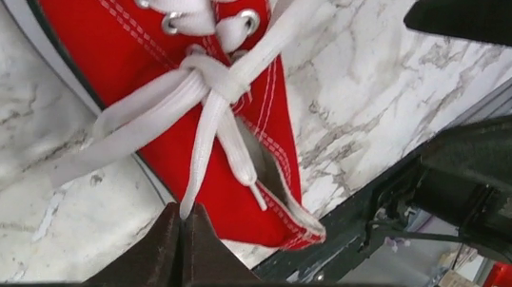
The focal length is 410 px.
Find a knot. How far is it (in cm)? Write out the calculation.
Location: (220, 80)
Opposite edges: (190, 55), (241, 95)
Size in the image = sqrt((241 - 190)**2 + (95 - 55)**2) = 65 px
True size ~ 2.3 cm
Depth = focal length * true size / size in the image = 410 * 2.3 / 65 = 14.5 cm
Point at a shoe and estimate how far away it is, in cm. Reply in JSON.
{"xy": [135, 1], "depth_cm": 13.6}
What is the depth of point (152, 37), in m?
0.15
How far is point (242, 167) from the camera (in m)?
0.19
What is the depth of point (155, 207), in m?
0.23
